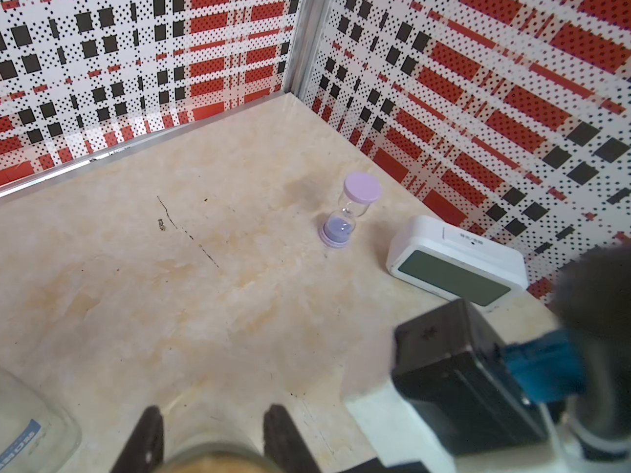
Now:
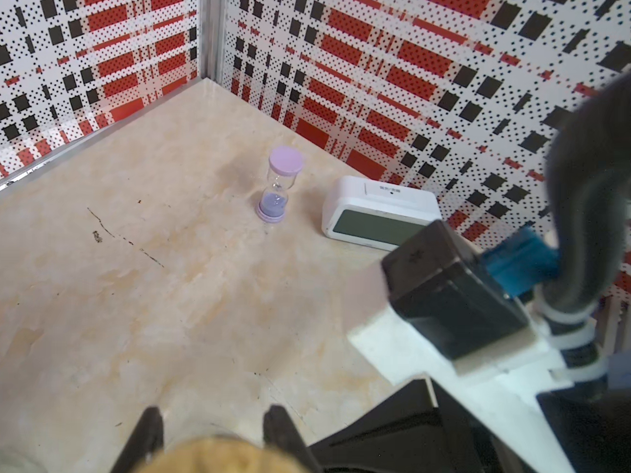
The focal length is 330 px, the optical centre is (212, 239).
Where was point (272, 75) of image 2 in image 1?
[358, 99]
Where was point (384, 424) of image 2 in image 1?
moved
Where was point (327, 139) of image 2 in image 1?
[405, 173]
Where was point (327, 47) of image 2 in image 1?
[425, 80]
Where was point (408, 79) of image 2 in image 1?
[513, 127]
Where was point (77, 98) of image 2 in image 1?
[166, 93]
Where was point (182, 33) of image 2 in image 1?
[274, 46]
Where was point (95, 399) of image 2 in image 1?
[134, 376]
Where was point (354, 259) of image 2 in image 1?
[415, 303]
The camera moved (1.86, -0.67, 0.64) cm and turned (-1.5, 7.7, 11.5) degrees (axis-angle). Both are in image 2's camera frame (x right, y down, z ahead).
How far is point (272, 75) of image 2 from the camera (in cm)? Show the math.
In image 1: (358, 99)
Lens distortion: small, but non-square pixels can throw off triangulation
Estimated depth ≈ 62.8 cm
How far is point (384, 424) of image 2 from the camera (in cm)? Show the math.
In image 1: it moved, so can't triangulate
Estimated depth ≈ 16.5 cm
